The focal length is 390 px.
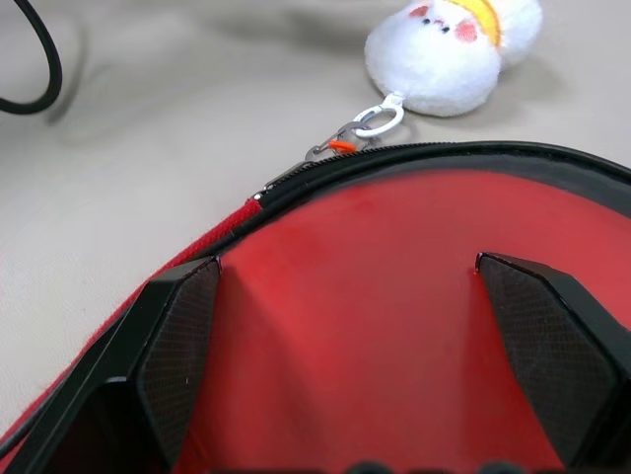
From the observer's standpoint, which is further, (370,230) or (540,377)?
(370,230)

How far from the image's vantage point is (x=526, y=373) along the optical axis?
0.260 ft

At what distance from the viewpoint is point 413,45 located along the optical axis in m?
0.17

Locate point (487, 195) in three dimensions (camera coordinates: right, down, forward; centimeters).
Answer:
(5.4, -1.2, 12.0)

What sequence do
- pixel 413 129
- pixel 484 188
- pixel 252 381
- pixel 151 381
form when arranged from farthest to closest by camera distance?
pixel 413 129 > pixel 484 188 > pixel 252 381 > pixel 151 381

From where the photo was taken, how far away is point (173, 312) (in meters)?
0.07

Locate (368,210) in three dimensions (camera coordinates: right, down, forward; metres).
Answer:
(0.017, -0.007, 0.116)

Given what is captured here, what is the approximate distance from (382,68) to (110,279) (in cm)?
14.0

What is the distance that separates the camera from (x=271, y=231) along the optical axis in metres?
0.11

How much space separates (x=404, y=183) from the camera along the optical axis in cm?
12.3

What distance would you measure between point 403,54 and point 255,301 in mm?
127

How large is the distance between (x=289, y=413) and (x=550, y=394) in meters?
0.05

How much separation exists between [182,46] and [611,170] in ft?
0.65

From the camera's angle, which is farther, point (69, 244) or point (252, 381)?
point (69, 244)

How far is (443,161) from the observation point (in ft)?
0.43

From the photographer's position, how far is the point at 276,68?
0.635ft

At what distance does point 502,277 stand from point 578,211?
47 mm

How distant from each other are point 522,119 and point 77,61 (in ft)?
0.72

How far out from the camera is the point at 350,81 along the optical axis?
188 mm

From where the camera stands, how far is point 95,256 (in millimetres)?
135

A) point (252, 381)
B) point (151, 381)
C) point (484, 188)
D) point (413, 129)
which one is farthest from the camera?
point (413, 129)

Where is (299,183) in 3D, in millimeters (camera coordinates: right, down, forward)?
(-4, -16, 121)

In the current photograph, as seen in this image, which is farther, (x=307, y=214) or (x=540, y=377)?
(x=307, y=214)
